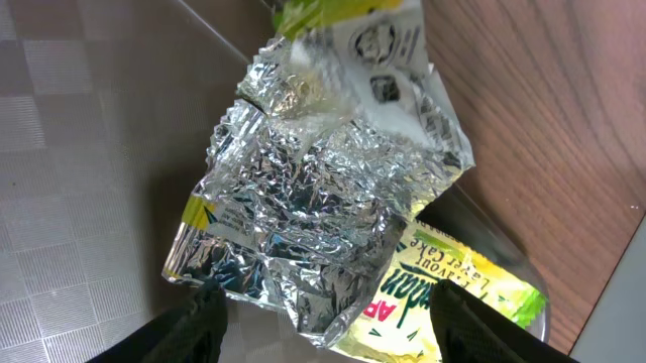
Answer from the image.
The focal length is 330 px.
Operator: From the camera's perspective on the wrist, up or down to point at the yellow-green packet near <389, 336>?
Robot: down
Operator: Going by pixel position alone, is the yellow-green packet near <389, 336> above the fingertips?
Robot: no
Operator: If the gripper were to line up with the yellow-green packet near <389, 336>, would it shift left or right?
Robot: right
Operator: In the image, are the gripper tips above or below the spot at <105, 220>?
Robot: below
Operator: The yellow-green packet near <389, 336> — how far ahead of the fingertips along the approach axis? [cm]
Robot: 0.6cm
